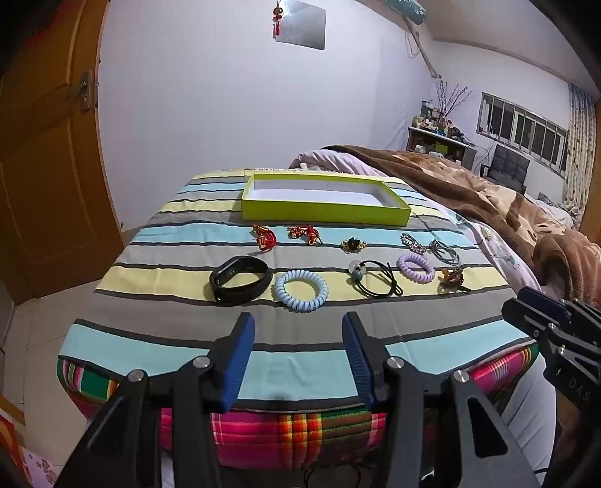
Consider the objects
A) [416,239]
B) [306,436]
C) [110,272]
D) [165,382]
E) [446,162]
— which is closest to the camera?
[165,382]

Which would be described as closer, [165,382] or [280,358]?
[165,382]

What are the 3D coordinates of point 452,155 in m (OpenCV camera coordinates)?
(1.716, -1.119, 1.914)

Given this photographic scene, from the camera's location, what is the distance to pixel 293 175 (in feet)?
1.50

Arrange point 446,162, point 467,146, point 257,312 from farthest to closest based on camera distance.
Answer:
point 467,146 → point 446,162 → point 257,312

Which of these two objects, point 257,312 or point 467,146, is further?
point 467,146

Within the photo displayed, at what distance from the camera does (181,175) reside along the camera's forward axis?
1.19 m

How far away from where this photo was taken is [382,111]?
173.1cm

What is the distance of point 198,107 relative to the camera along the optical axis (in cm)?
101.0

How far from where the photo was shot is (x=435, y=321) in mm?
200

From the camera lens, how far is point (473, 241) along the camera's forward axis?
1.558ft

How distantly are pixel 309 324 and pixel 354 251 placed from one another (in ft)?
0.45

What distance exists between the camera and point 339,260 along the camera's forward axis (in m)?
0.28

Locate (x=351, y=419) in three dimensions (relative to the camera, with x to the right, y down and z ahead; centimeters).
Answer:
(3.9, 11.4, 13.0)

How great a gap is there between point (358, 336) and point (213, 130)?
55.23 inches

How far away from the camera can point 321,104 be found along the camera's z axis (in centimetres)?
139.8

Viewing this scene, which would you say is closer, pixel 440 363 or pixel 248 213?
pixel 440 363

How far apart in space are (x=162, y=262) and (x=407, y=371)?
280 millimetres

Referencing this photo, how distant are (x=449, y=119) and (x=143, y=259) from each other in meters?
3.03

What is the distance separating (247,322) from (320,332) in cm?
10.0

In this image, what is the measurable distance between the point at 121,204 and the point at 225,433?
1413mm

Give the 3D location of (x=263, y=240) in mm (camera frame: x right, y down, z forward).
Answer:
(-41, -23, 293)

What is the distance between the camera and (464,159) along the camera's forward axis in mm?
1734
